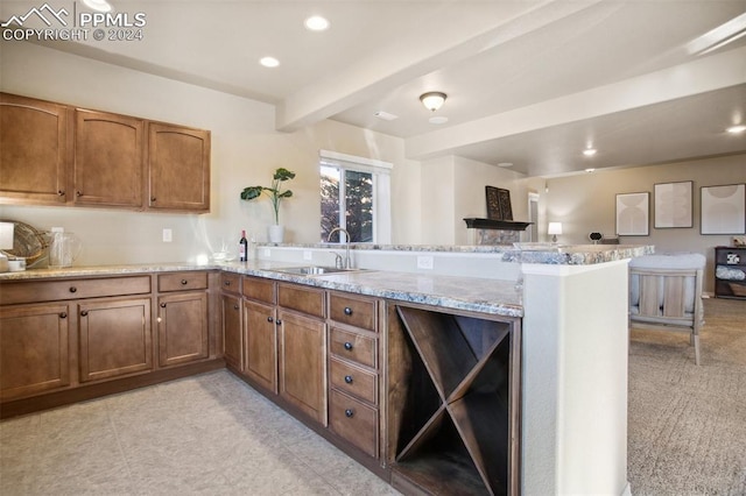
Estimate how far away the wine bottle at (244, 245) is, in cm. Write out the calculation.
Opposite edges: (243, 230), (243, 261)
Real size ≈ 30.8 cm
Size in pixels = 261 - 230 = 31 px
Focal length ≈ 380 px
Depth = focal length × real size / size in pixels = 380 × 30.8 / 31 = 377.5 cm
